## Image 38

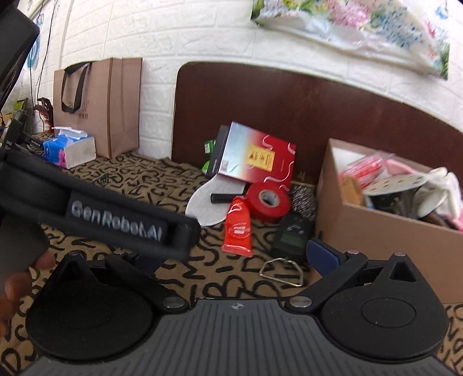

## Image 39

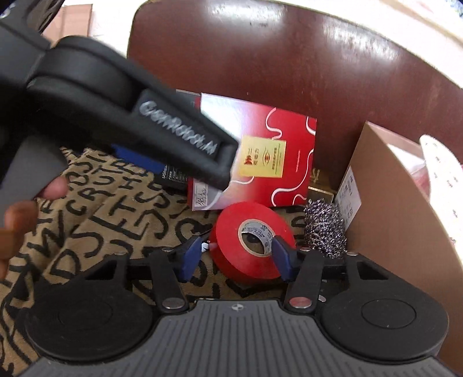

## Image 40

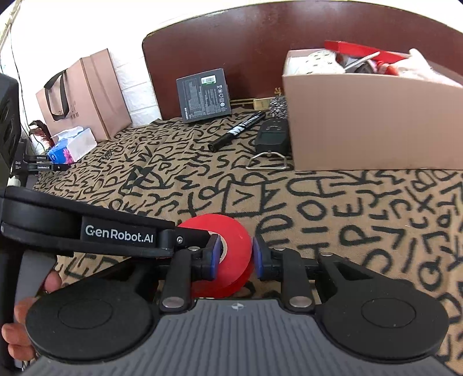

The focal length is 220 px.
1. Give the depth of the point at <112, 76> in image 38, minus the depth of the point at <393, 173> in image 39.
26.3 centimetres
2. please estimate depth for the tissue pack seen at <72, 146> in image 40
43.5 centimetres
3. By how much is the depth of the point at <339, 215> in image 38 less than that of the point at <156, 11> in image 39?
5.1 centimetres
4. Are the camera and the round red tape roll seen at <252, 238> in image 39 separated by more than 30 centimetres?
no
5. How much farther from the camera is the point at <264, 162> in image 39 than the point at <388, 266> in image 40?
7.8 centimetres
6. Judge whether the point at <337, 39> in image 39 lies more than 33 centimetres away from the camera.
no
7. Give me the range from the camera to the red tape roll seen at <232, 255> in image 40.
12.5 centimetres
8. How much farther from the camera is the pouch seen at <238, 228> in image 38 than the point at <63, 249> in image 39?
15.2 centimetres
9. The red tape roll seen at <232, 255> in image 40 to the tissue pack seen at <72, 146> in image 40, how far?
54.8 centimetres
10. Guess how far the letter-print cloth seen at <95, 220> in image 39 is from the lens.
17.5 centimetres
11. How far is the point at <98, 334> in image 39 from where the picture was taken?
3.7 centimetres
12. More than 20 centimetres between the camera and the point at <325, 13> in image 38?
yes
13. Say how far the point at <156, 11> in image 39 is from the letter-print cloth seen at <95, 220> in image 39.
29.7 centimetres
